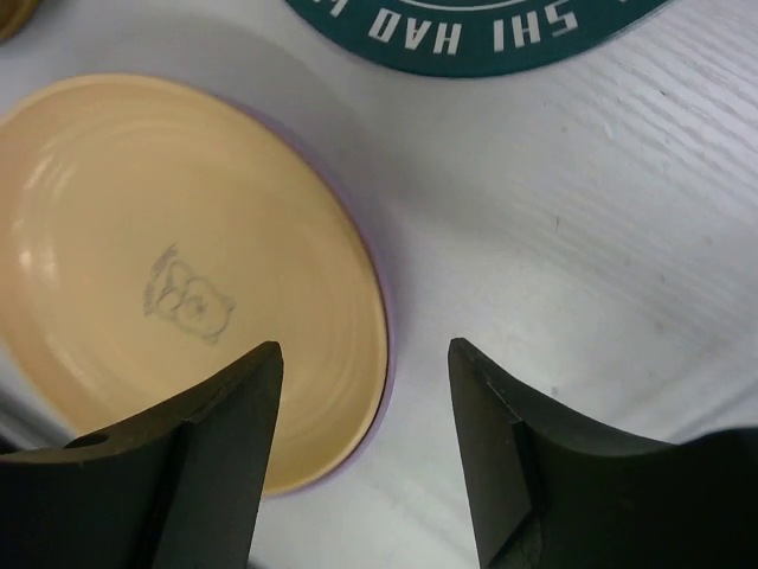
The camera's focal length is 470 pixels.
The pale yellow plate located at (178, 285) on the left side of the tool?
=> Yep
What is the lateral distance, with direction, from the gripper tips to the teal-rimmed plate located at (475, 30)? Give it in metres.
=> Around 0.036 m right.
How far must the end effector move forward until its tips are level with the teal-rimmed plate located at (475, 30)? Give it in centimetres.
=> 7.7 cm ahead.
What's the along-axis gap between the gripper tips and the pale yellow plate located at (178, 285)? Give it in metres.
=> About 0.069 m.
